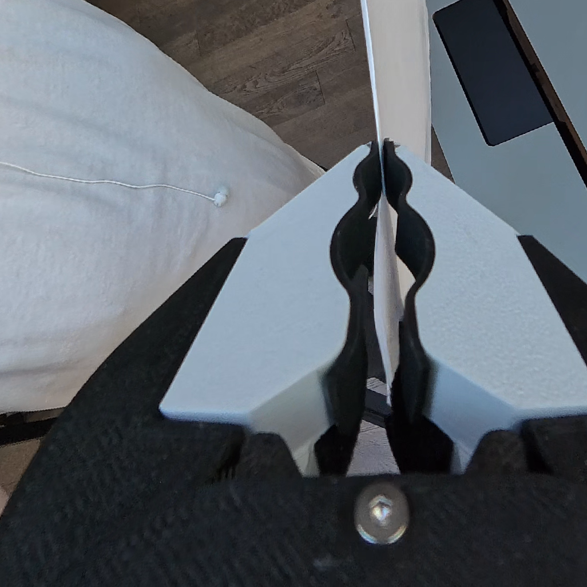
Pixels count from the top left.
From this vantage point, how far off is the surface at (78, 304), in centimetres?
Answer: approximately 40.6cm
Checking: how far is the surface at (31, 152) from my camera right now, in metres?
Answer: approximately 0.379m
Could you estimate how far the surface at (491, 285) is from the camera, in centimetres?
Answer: approximately 8.0cm
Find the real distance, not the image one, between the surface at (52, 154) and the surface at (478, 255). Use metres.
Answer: approximately 0.387m
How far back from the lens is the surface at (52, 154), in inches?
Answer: approximately 15.3in
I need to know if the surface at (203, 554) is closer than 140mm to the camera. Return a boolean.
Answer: true
